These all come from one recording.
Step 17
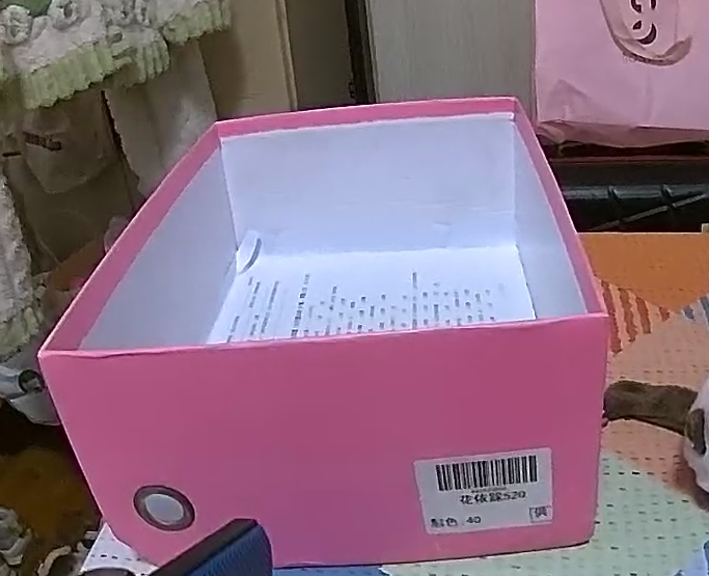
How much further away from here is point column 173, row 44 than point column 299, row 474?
Point column 173, row 44 is 838 mm farther back.
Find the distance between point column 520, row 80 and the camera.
Point column 520, row 80 sits about 1115 mm away.
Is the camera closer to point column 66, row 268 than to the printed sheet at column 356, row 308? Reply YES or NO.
NO.
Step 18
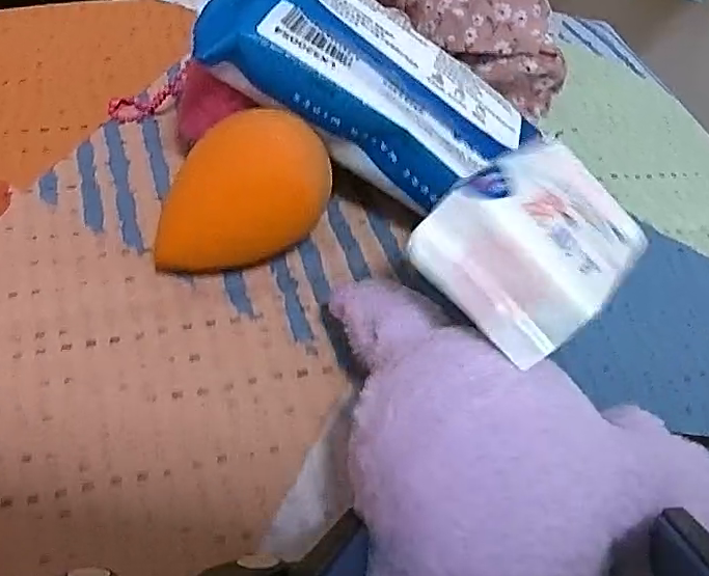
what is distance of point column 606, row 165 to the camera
Roughly 287 mm.
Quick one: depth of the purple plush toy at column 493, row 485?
Close to 134 mm.
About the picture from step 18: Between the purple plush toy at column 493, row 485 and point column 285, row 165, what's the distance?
103 mm
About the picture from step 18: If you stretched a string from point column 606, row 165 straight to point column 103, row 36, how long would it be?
approx 203 mm
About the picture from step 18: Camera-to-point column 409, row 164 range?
I'd say 218 mm.
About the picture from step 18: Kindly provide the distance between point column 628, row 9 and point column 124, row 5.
Approximately 809 mm.
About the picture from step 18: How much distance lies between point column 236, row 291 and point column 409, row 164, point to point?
60 mm
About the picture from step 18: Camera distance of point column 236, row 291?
Close to 211 mm.
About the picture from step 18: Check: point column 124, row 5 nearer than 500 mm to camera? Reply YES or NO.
YES.
